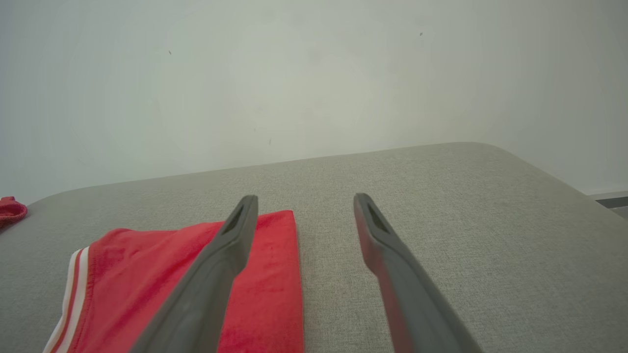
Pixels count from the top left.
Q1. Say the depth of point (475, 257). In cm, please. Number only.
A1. 22.3

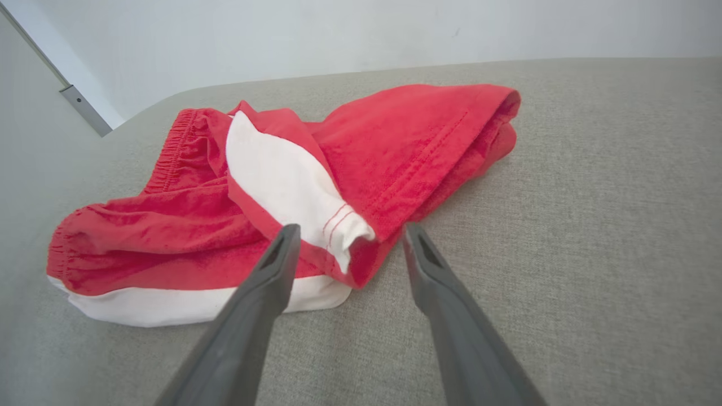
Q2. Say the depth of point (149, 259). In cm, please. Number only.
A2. 18.3

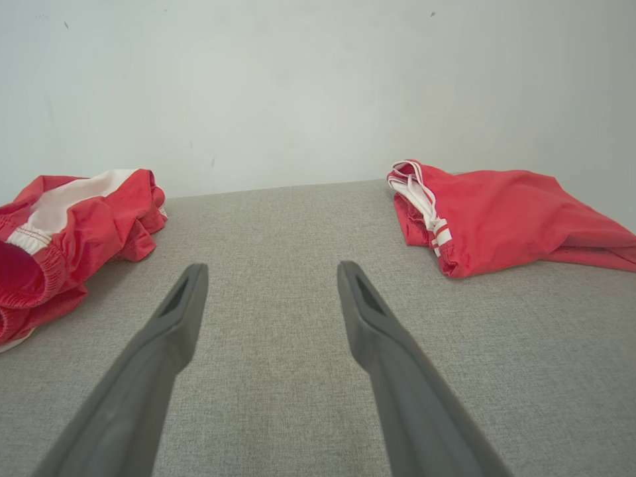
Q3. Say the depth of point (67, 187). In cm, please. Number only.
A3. 28.1

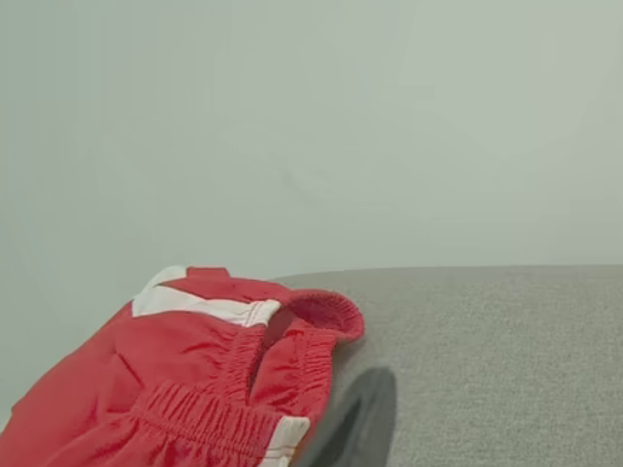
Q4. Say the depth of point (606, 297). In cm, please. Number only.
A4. 40.1

